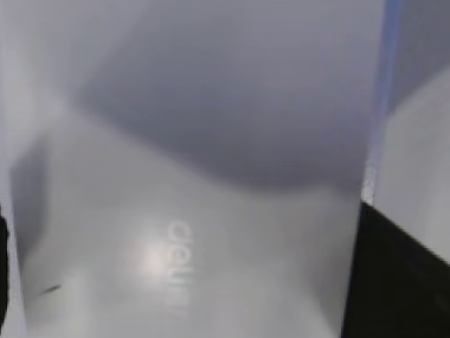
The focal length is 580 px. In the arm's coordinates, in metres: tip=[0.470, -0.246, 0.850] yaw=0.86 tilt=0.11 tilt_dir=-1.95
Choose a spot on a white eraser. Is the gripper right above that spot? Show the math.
White eraser: at (186, 148)
Going straight down, the gripper lands at: (165, 238)
Error right in the picture ≈ 0.004 m
Error up in the picture ≈ 0.029 m
Picture right, in the arm's axes = (cos(yaw), sin(yaw)) = (cos(0.86), sin(0.86)) = (0.652, 0.758)
Picture up, in the arm's axes = (-sin(yaw), cos(yaw)) = (-0.758, 0.652)
Move = error right · picture right + error up · picture up = 0.004 · (0.652, 0.758) + 0.029 · (-0.758, 0.652) = (-0.019, 0.022) m
Goal = tip + move = (0.470, -0.246) + (-0.019, 0.022) = (0.451, -0.224) m
Distance to move = √((-0.019)² + 0.022²) = 0.029 m
Lined up (within 0.02 m)? 0.029 ≥ 0.02, so no
